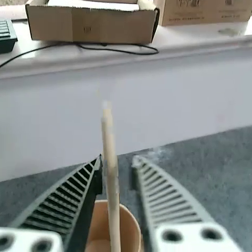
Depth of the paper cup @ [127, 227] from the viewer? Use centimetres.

The paper cup @ [127, 227] sits 25.1 centimetres from the camera.

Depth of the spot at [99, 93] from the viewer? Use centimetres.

The spot at [99, 93] sits 41.5 centimetres from the camera.

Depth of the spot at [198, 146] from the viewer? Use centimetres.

The spot at [198, 146] sits 57.1 centimetres from the camera.

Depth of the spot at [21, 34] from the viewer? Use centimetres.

The spot at [21, 34] sits 36.9 centimetres from the camera.

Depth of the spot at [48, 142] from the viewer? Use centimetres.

The spot at [48, 142] sits 44.9 centimetres from the camera.

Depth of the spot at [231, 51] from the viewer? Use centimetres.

The spot at [231, 51] sits 45.4 centimetres from the camera.

